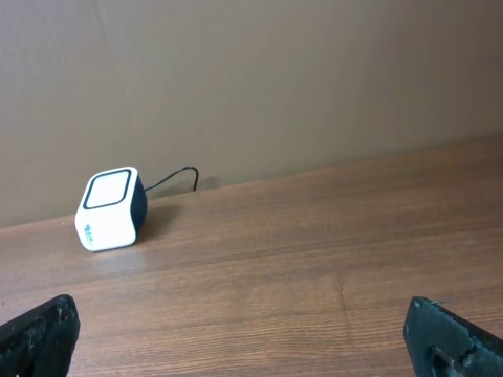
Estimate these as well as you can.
How wide is the white barcode scanner where the fingers would close on it?
=> 10.7 centimeters
